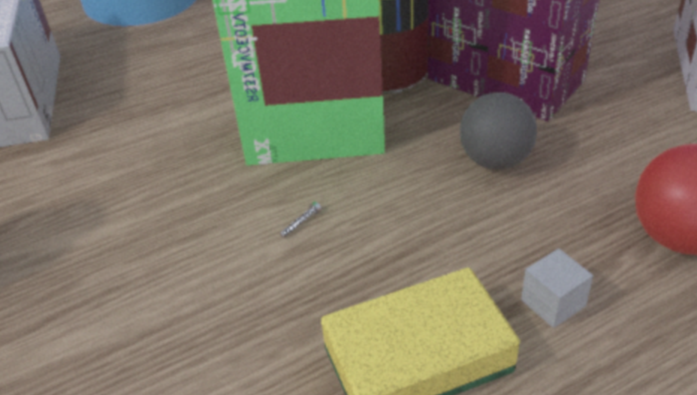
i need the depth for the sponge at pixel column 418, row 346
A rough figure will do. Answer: 364mm.
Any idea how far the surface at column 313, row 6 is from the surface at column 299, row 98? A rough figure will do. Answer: 64mm.
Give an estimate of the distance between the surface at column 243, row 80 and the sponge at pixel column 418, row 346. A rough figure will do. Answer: 206mm.
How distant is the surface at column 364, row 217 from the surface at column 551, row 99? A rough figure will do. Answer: 162mm.
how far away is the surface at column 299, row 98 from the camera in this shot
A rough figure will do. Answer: 484mm.
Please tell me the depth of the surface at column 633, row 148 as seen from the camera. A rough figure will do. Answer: 507mm.
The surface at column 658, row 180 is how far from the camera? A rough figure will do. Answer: 409mm.
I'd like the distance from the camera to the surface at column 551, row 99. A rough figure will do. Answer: 520mm.
